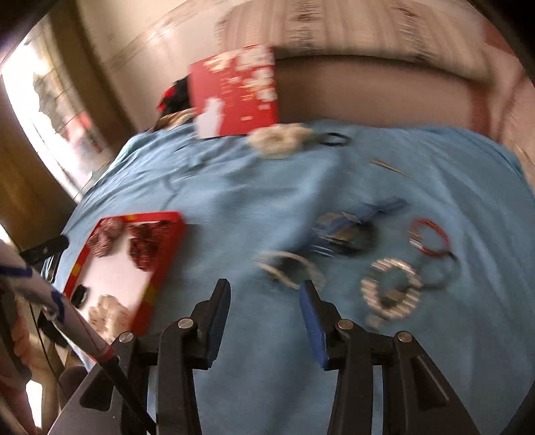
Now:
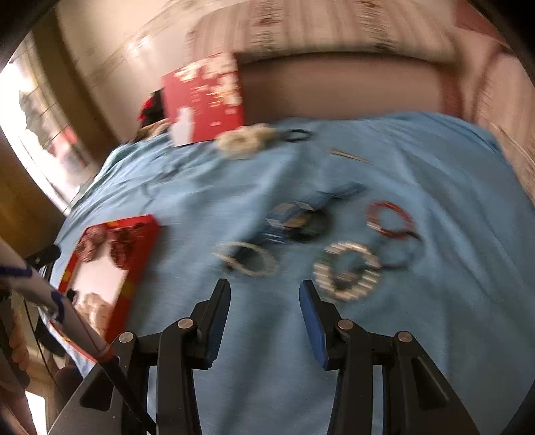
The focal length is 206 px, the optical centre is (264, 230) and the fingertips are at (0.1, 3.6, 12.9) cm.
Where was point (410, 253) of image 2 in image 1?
[447, 273]
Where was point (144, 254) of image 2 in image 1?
[170, 256]
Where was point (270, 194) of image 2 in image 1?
[313, 201]
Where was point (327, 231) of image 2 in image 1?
[374, 246]
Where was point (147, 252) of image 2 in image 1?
[173, 253]
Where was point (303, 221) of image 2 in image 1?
[351, 234]
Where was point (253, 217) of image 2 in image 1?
[298, 225]
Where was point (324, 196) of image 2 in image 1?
[370, 209]
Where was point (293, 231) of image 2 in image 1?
[341, 244]
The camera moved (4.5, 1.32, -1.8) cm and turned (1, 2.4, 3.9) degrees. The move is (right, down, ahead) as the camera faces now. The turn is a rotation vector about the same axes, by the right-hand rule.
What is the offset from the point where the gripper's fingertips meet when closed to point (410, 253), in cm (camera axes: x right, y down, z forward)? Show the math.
In image 1: (447, 273)
Lens distortion: too large to triangulate
Depth by eye ≈ 19.1 cm
Right of the camera ≈ 16.7 cm
Down from the camera ≈ 2.6 cm
From the fingertips = (right, down, depth) − fingertips = (16.7, 2.6, 19.1) − (0.1, 3.6, 12.9) = (16.6, -1.0, 6.2) cm
Would the fingertips close on that exact spot? no
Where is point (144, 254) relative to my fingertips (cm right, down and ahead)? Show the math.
In image 1: (170, 256)
Lens distortion: too large to triangulate
Depth by eye ≈ 28.4 cm
Right of the camera ≈ -18.9 cm
Down from the camera ≈ 3.8 cm
From the fingertips = (right, down, depth) − fingertips = (-18.9, 3.8, 28.4) − (0.1, 3.6, 12.9) = (-19.0, 0.2, 15.5) cm
Would the fingertips close on that exact spot? no
